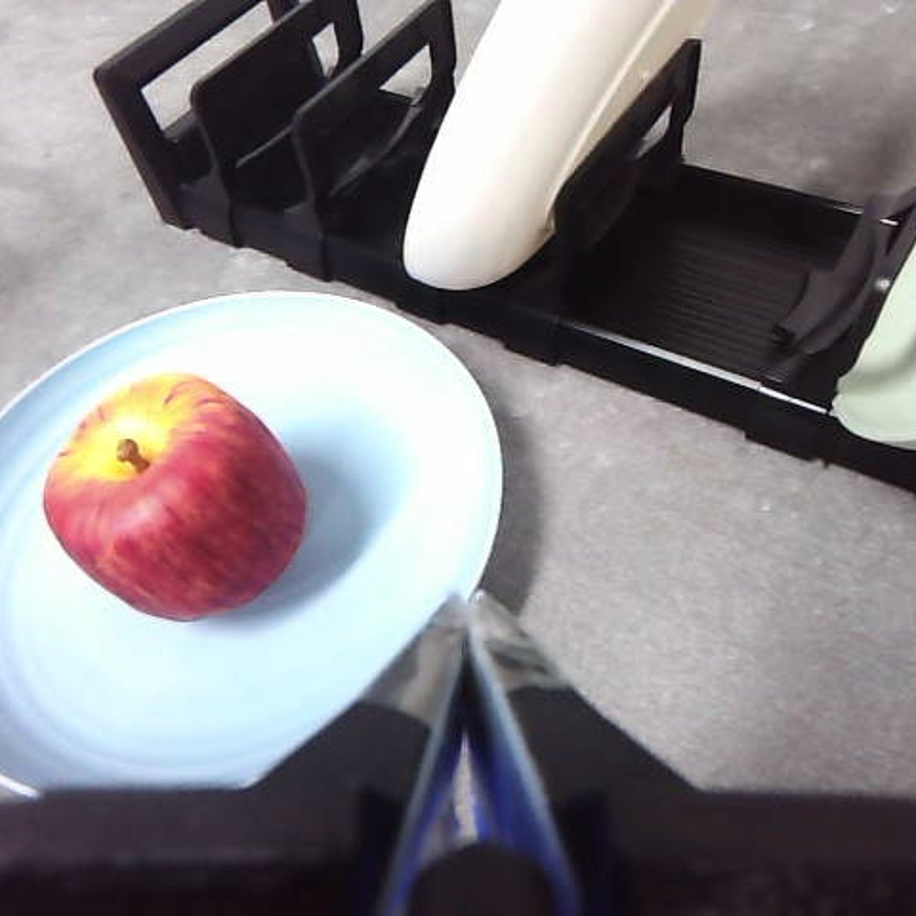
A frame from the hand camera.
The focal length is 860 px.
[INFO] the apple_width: 7 cm
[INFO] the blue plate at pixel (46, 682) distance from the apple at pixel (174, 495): 9 cm
